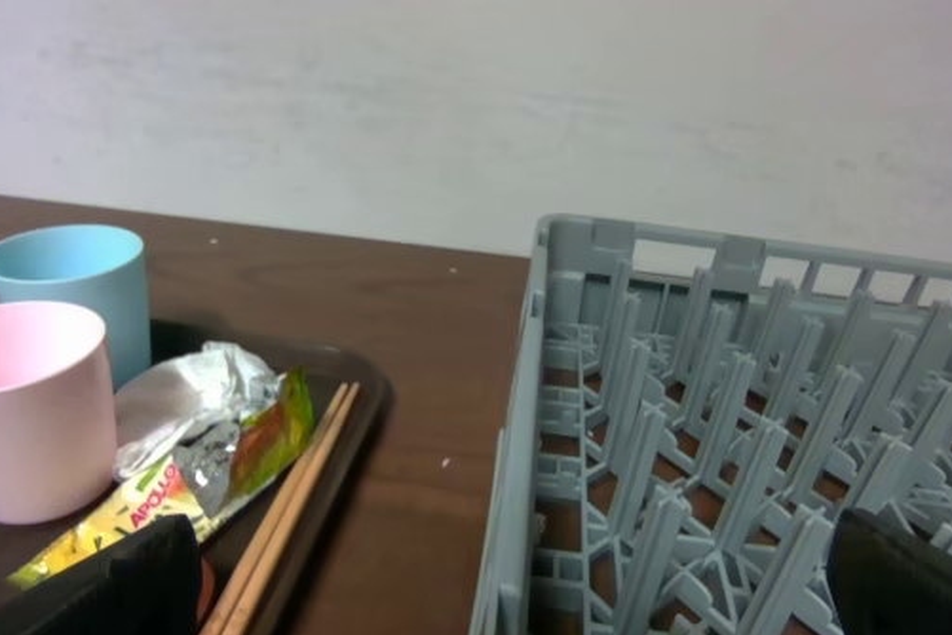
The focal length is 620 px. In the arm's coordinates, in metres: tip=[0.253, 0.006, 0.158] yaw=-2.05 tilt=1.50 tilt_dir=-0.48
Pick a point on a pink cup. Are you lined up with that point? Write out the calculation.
Pink cup: at (52, 411)
Where the gripper would land if lowered straight down: below the picture
Gap right in the picture ≈ -0.182 m
Gap up in the picture ≈ 0.134 m
Picture right, in the arm's axes = (cos(yaw), sin(yaw)) = (cos(-2.05), sin(-2.05)) = (-0.461, -0.887)
Picture up, in the arm's axes = (-sin(yaw), cos(yaw)) = (0.887, -0.461)
Move = gap right × picture right + gap up × picture up = -0.182 × (-0.461, -0.887) + 0.134 × (0.887, -0.461) = (0.203, 0.100) m
Target = tip + move = (0.253, 0.006) + (0.203, 0.100) = (0.456, 0.106) m
Length of the move = √(0.203² + 0.100²) = 0.226 m
Lined up (within 0.02 m)? 0.226 ≥ 0.02, so no
